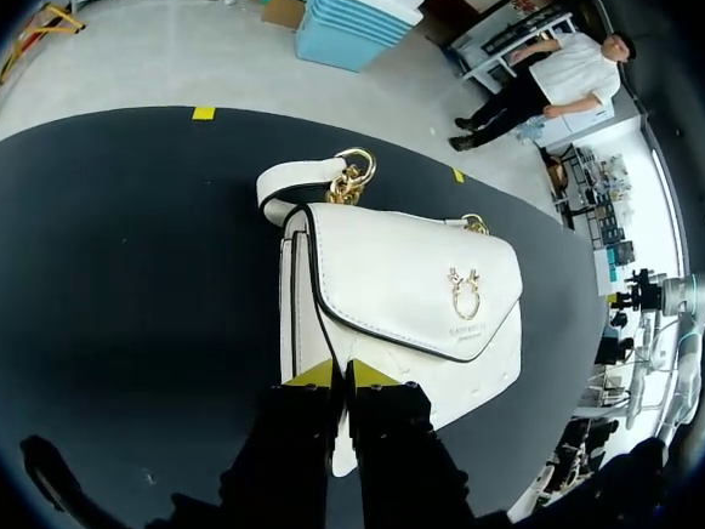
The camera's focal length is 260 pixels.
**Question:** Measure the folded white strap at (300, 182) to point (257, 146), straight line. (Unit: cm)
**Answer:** 5 cm

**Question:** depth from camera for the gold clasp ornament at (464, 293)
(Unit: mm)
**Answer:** 143 mm

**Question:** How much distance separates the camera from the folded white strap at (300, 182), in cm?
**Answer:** 15 cm

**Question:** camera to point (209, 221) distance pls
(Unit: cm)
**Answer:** 14 cm

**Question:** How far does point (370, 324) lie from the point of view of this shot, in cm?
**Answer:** 11 cm

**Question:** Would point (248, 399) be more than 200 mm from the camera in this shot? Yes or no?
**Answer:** No

